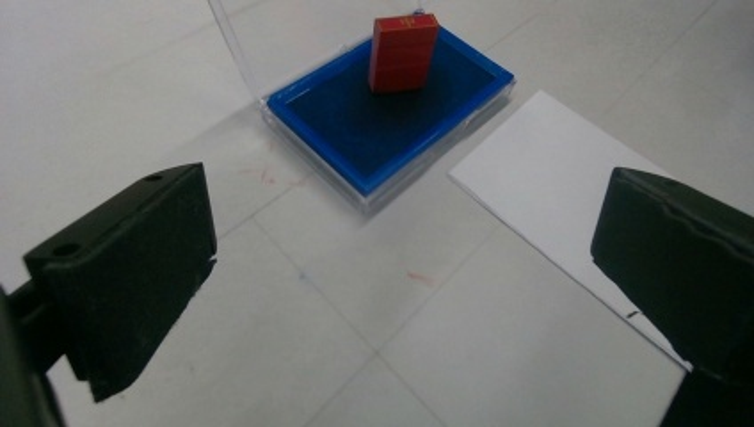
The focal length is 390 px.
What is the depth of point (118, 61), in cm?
24.4
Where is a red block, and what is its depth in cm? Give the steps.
Pixel: (404, 54)
Opposite edges: (370, 53), (431, 53)
Apparent size = 431 − 370 = 61 px
True size ≈ 3.4 cm
Depth = focal length × true size ÷ apparent size = 390 × 3.4 ÷ 61 = 21.7 cm
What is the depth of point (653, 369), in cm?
18.0
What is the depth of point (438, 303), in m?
0.186
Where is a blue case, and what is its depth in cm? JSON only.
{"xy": [392, 120], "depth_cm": 22.2}
